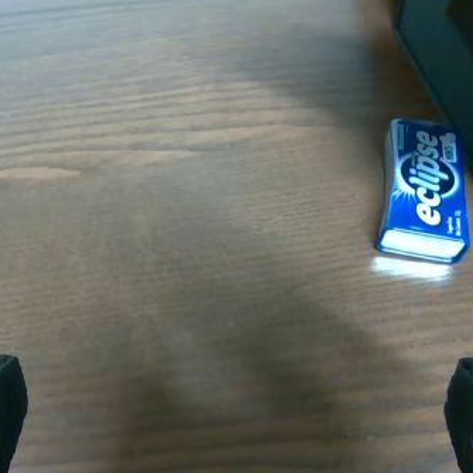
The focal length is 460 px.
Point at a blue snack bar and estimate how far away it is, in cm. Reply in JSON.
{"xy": [424, 232], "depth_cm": 21.2}
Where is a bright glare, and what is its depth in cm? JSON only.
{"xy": [396, 267], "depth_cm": 22.9}
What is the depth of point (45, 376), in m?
0.207
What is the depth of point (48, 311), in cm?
22.7
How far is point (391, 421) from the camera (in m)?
0.186
